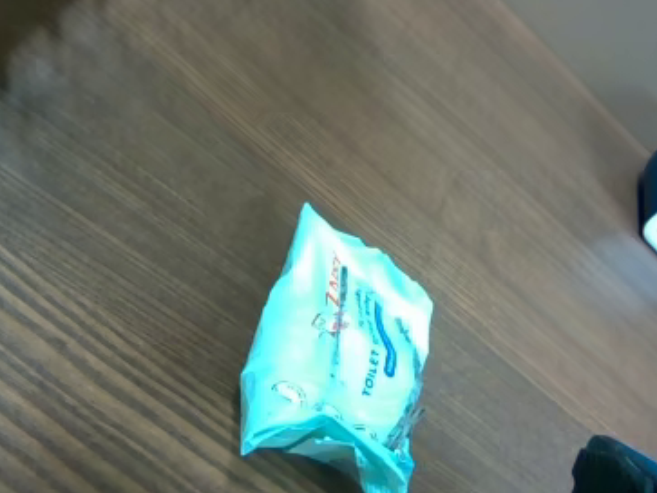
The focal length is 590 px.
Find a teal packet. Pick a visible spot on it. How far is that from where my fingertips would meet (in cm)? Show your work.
Where the fingertips would meet: at (264, 474), depth ≈ 9.5 cm
Teal packet: at (330, 379), depth ≈ 21.1 cm
Forward = object depth − fingertip depth = 21.1 − 9.5 = 11.6 cm
Right of the fingertips ≈ 2.3 cm
Down from the fingertips ≈ 0.7 cm
Total distance = √(forward² + right² + down²) = √(11.6² + 2.3² + 0.7²) = 11.8 cm
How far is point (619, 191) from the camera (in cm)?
51.0
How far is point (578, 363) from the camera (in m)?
0.36
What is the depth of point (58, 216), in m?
0.22
